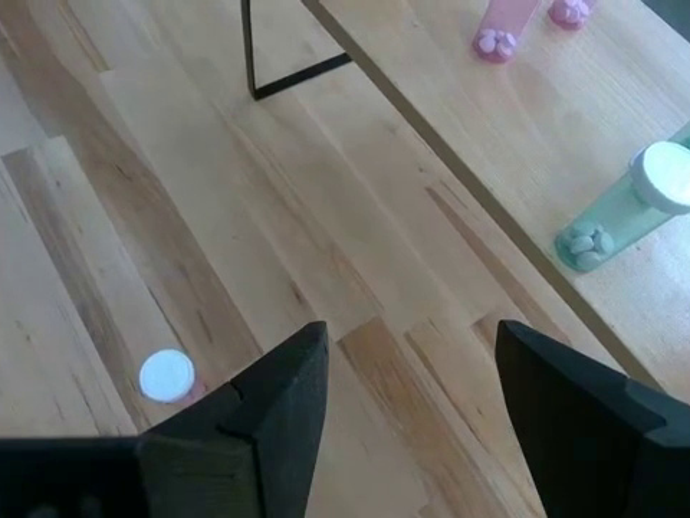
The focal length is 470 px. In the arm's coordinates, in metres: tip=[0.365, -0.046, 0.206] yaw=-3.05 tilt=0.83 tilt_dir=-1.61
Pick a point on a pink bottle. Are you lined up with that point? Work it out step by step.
Pink bottle: at (499, 29)
Spot straight below the gripper: (348, 435)
Offset right in the image ~ 0.068 m
Offset up in the image ~ 0.200 m
Image right, in the arm's axes = (cos(yaw), sin(yaw)) = (cos(-3.05), sin(-3.05)) = (-0.996, -0.091)
Image up, in the arm's axes = (-sin(yaw), cos(yaw)) = (0.091, -0.996)
Move = offset right * image right + offset up * image up = 0.068 * (-0.996, -0.091) + 0.200 * (0.091, -0.996) = (-0.050, -0.205) m
Goal = tip + move = (0.365, -0.046) + (-0.050, -0.205) = (0.315, -0.251) m
Length of the move = sqrt((-0.050)**2 + (-0.205)**2) = 0.211 m
Lined up (within 0.02 m)? 0.211 >= 0.02, so no
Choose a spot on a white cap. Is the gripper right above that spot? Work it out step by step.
White cap: at (669, 171)
Spot straight below the gripper: (348, 435)
Offset right in the image ~ 0.090 m
Offset up in the image ~ 0.063 m
Image right, in the arm's axes = (cos(yaw), sin(yaw)) = (cos(-3.05), sin(-3.05)) = (-0.996, -0.091)
Image up, in the arm's axes = (-sin(yaw), cos(yaw)) = (0.091, -0.996)
Move = offset right * image right + offset up * image up = 0.090 * (-0.996, -0.091) + 0.063 * (0.091, -0.996) = (-0.084, -0.071) m
Goal = tip + move = (0.365, -0.046) + (-0.084, -0.071) = (0.281, -0.117) m
Length of the move = sqrt((-0.084)**2 + (-0.071)**2) = 0.110 m
Lined up (within 0.02 m)? 0.110 >= 0.02, so no
